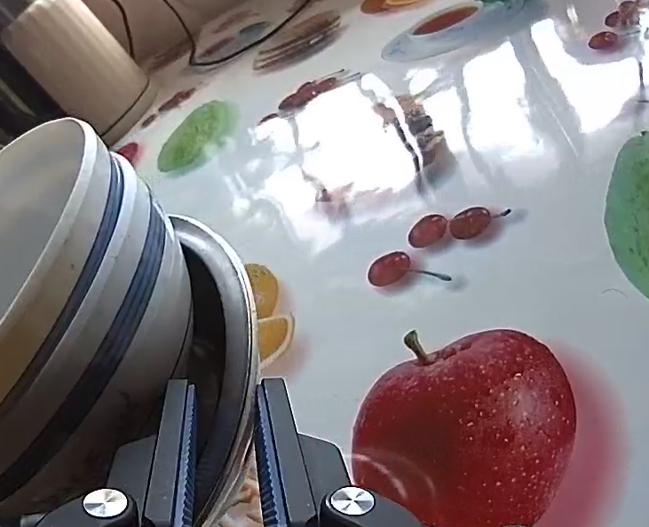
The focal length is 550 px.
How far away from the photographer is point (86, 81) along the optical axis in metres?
0.514

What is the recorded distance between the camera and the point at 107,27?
2.262 feet

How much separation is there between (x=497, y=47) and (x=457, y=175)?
4.38 inches

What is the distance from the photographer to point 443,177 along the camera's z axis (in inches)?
10.47

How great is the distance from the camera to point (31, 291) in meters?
0.091

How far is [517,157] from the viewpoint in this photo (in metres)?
0.249

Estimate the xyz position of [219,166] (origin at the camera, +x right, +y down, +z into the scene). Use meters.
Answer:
(-0.075, -0.071, 0.389)

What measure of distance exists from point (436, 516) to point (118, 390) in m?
0.115

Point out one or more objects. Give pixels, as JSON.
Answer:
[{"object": "bowls", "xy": [4, 326]}]

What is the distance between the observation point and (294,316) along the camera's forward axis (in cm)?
25.7

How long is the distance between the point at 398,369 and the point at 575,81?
0.178 meters

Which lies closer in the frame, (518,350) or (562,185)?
(518,350)

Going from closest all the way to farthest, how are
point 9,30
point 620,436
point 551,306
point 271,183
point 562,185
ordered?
point 620,436
point 551,306
point 562,185
point 271,183
point 9,30

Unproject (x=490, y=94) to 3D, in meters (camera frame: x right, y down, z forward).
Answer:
(0.096, -0.092, 0.286)

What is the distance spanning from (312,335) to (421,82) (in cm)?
18.1

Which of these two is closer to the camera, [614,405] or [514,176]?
[614,405]

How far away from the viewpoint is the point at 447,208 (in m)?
0.252

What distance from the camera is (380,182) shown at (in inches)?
11.32
